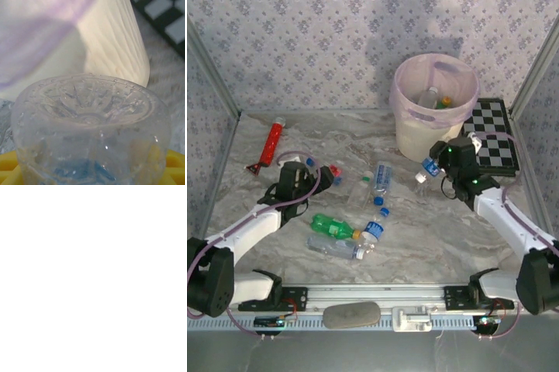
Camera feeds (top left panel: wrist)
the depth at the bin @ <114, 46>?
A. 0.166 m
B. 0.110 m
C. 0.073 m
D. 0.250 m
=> A. 0.166 m
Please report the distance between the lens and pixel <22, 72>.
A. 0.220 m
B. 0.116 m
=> B. 0.116 m
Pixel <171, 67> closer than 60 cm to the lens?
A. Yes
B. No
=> A. Yes
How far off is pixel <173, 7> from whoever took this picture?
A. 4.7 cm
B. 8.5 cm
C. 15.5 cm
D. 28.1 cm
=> D. 28.1 cm
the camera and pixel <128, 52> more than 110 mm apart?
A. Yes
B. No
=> A. Yes
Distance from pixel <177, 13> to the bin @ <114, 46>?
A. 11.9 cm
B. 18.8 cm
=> B. 18.8 cm
